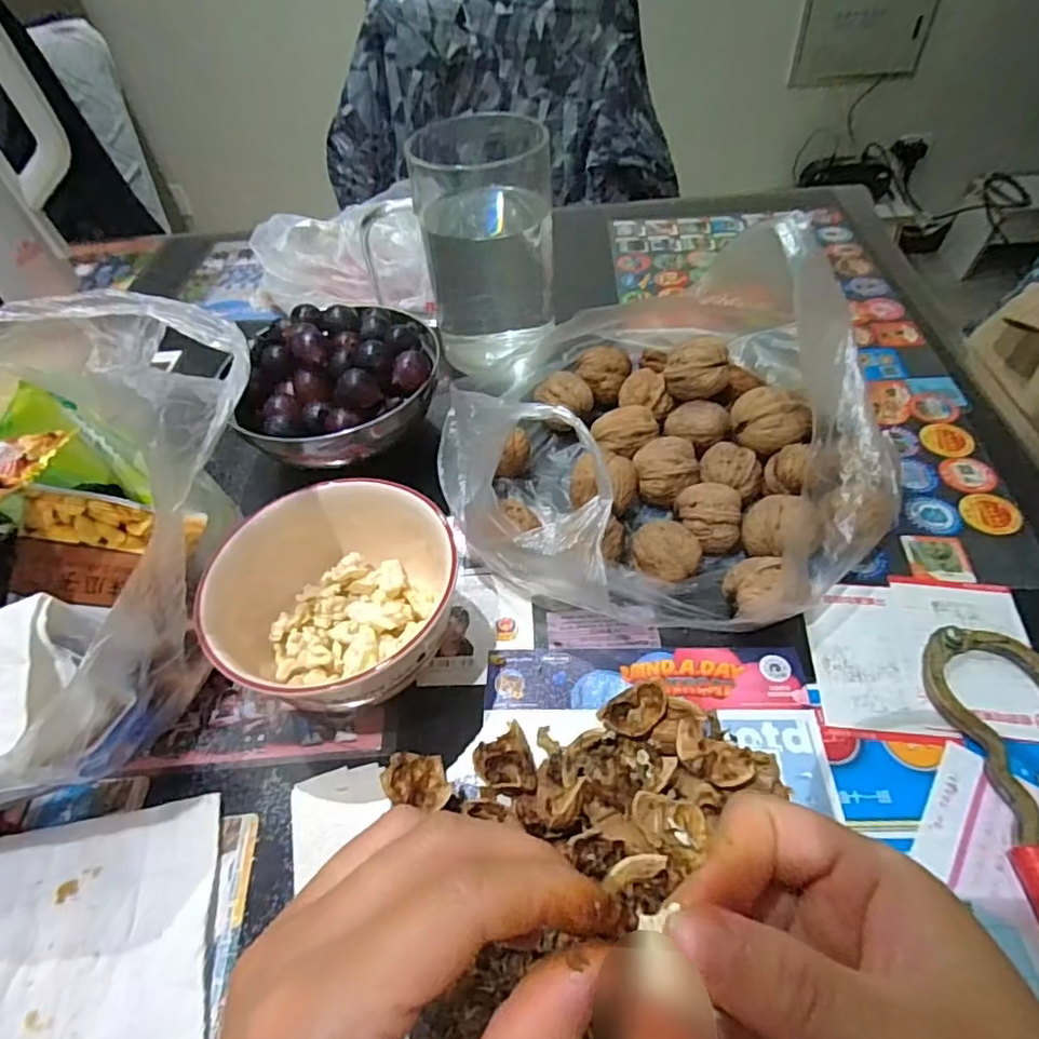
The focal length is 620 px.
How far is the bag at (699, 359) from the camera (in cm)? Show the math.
Edge pixels: (470, 552), (859, 355)
True size ≈ 24.2 cm
Size in the image = √((859 − 470)² + (552 − 355)²) = 436 px
Distance = focal length × true size ÷ size in the image = 620 × 24.2 ÷ 436 = 34.4 cm
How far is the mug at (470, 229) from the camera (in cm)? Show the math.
Edge pixels: (481, 113), (496, 378)
True size ≈ 18.6 cm
Size in the image = √((496 − 481)² + (378 − 113)²) = 265 px
Distance = focal length × true size ÷ size in the image = 620 × 18.6 ÷ 265 = 43.5 cm
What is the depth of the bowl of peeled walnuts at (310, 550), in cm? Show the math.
Edge pixels: (195, 595), (452, 595)
True size ≈ 12.7 cm
Size in the image = 452 − 195 = 257 px
Distance = focal length × true size ÷ size in the image = 620 × 12.7 ÷ 257 = 30.6 cm
